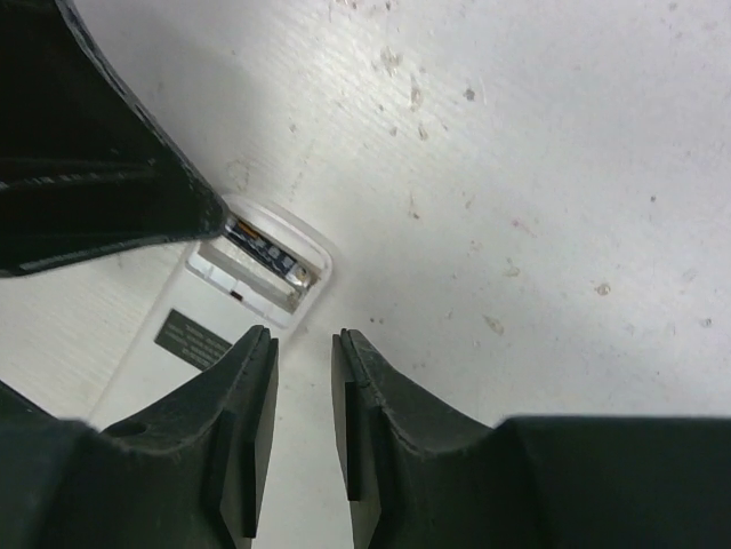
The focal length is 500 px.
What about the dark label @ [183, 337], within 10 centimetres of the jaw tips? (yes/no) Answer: yes
